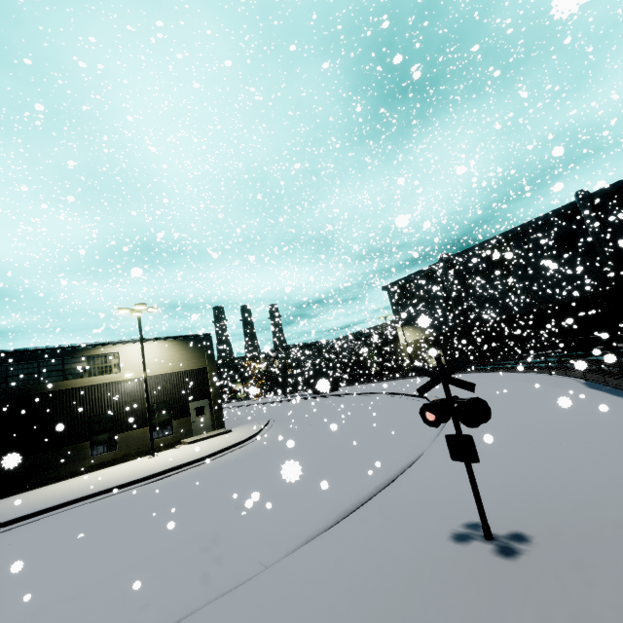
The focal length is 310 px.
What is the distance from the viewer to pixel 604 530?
4.41m

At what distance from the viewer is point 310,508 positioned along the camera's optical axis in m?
7.78

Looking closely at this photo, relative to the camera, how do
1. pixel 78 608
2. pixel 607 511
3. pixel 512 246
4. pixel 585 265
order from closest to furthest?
pixel 607 511, pixel 78 608, pixel 585 265, pixel 512 246

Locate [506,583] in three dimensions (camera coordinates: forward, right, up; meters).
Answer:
(3.80, 2.38, -3.32)

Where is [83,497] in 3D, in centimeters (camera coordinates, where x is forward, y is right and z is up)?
(1266, -927, -757)

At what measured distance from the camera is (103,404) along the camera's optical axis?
20.7m

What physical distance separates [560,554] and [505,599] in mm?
1173

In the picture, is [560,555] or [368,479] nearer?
[560,555]

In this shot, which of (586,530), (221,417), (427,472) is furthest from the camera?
(221,417)

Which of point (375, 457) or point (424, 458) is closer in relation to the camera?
point (424, 458)

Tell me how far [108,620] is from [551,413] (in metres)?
12.9

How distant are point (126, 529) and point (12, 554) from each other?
3142 mm

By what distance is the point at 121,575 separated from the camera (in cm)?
632

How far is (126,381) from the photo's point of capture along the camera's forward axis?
71.6ft

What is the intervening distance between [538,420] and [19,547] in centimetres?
1637

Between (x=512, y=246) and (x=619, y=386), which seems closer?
(x=619, y=386)

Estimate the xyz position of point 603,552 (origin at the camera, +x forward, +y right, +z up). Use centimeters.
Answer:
(398, 373, -308)

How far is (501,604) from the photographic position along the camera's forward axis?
352 cm

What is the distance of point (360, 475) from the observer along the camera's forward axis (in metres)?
9.37

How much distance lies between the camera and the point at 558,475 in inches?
247

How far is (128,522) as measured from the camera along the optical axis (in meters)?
9.38

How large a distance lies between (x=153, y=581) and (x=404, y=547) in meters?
4.77

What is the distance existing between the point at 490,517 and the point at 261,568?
393 cm
